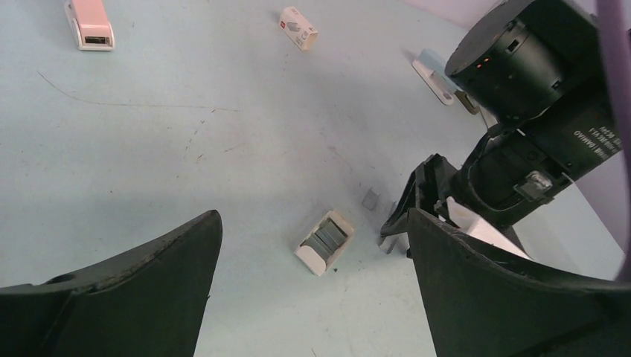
farther from lens, the spot at pixel (x=595, y=90) or the spot at pixel (x=606, y=252) = spot at pixel (x=606, y=252)
the spot at pixel (x=173, y=94) distance to camera (centimeters) = 30.9
nearer to lens (the spot at pixel (x=417, y=25) / the spot at pixel (x=97, y=337)) = spot at pixel (x=97, y=337)
lens-to-spot at pixel (x=494, y=342) distance (centimeters) = 7.7
the spot at pixel (x=469, y=332) depth (centimeters) = 9.0
the spot at pixel (x=417, y=25)–the spot at pixel (x=469, y=332) distance (centimeters) = 74.9
